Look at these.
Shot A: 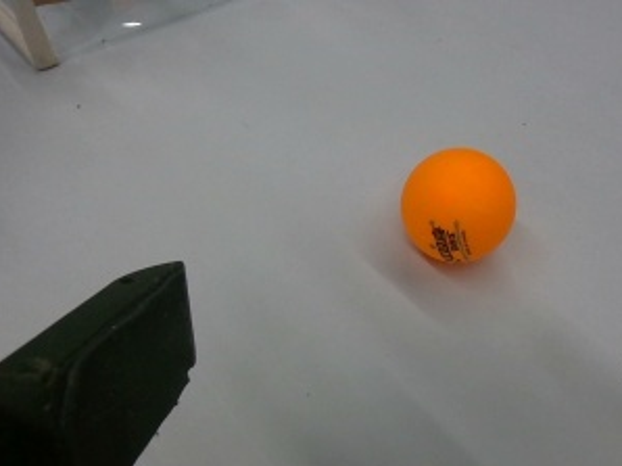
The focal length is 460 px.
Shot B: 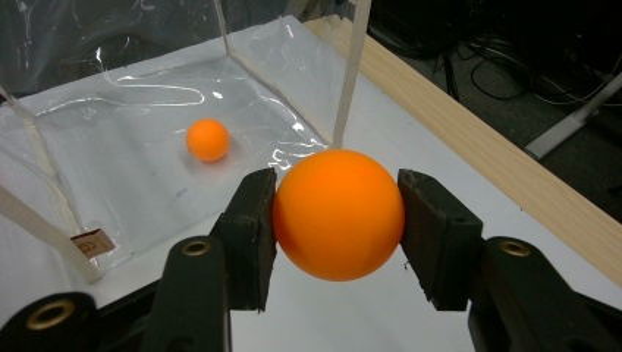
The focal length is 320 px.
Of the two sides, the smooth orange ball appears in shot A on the right.
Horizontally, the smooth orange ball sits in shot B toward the left.
